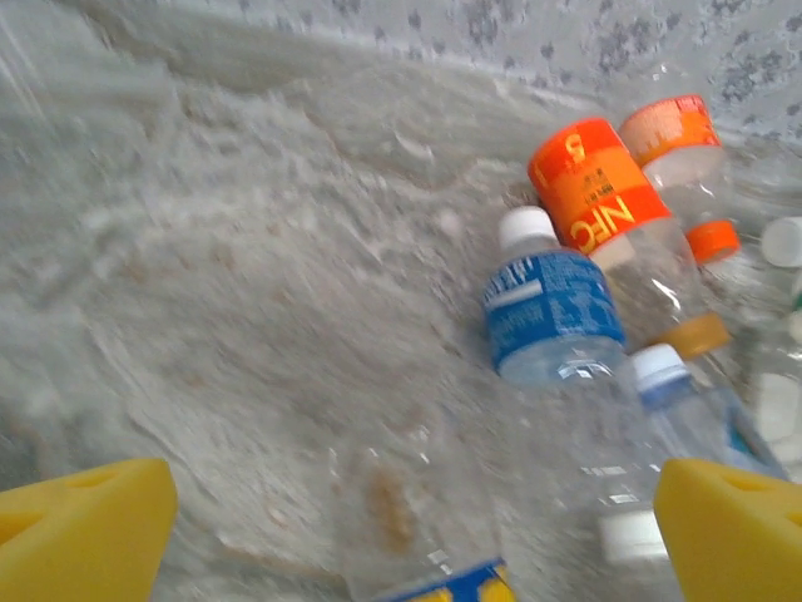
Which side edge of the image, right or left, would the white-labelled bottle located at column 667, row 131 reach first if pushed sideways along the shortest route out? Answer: right
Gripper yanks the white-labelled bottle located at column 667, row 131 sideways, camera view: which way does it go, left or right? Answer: left
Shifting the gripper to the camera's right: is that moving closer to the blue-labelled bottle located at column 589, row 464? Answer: yes
